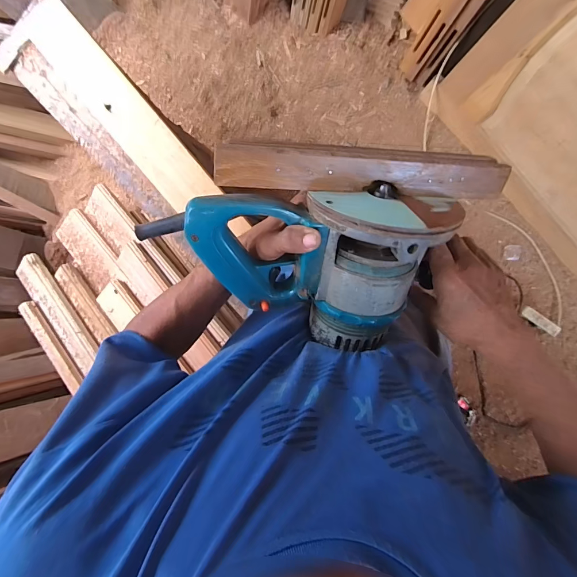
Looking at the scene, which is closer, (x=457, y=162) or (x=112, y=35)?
(x=457, y=162)

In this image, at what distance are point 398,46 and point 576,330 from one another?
1244 millimetres

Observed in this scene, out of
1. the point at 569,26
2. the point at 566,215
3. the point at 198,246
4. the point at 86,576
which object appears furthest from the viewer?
the point at 566,215

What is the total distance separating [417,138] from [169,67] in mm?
932

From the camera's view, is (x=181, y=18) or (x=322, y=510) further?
(x=181, y=18)

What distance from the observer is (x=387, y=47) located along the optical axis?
1.19m

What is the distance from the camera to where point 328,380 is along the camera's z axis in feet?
1.01

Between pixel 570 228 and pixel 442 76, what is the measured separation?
66.3cm

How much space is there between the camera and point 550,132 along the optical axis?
921mm

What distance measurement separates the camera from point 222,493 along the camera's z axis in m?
0.20

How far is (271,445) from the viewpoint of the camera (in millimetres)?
229

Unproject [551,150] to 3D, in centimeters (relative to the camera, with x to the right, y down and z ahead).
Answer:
(78.6, -41.3, 95.8)

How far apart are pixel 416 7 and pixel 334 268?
1284mm

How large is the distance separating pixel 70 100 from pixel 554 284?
1559 millimetres

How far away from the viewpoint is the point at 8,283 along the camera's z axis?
89.3 centimetres

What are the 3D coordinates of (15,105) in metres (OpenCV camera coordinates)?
(-0.885, -0.593, 1.037)

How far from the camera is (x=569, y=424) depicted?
0.34m

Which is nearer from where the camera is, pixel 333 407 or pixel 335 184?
pixel 333 407

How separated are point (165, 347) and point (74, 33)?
2.333 feet

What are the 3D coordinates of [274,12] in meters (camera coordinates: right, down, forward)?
(-0.051, -1.008, 1.172)

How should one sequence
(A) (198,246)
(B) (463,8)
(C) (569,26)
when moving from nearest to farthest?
(A) (198,246) < (C) (569,26) < (B) (463,8)

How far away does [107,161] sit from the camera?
2.353 feet

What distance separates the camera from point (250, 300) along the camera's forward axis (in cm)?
36.1
